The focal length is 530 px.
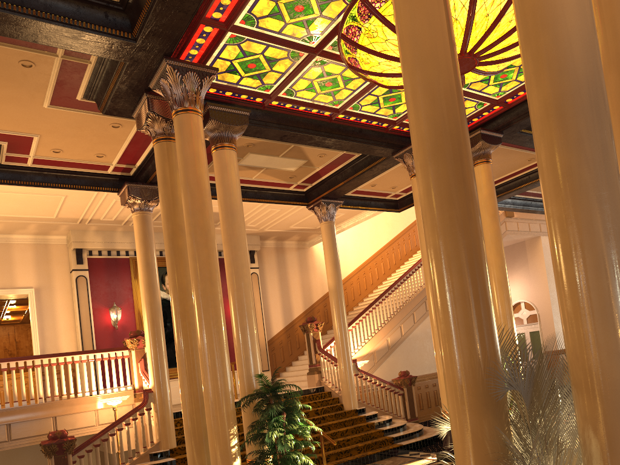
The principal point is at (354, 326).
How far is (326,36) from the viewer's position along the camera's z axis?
21.8ft

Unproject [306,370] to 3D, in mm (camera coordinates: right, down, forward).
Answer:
(-1330, 1305, 15631)

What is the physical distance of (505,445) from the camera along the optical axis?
9.80 ft

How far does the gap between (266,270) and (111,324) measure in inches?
200

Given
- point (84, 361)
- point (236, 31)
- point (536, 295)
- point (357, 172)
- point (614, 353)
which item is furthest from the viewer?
point (536, 295)

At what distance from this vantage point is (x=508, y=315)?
376 inches

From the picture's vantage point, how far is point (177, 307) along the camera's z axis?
6891mm

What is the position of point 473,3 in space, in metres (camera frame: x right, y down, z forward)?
(1.28, -3.50, 5.71)

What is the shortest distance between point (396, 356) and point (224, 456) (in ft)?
30.6

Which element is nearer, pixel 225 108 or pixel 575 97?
pixel 575 97

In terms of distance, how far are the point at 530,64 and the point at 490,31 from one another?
423 cm

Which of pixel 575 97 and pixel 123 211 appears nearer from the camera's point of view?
pixel 575 97

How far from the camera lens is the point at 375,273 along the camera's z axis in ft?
65.1

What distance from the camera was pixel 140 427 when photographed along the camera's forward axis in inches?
415

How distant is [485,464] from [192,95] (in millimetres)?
5656

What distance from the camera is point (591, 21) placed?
2.46 m

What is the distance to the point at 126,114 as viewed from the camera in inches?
287

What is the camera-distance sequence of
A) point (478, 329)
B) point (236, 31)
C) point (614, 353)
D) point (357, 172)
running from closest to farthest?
point (614, 353)
point (478, 329)
point (236, 31)
point (357, 172)

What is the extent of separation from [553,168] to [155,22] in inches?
196

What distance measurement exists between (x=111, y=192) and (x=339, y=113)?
4680mm

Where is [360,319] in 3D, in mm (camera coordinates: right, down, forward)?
(245, -171, 14294)

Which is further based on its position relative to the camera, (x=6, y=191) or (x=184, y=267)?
(x=6, y=191)

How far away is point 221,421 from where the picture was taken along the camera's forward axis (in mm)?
6137
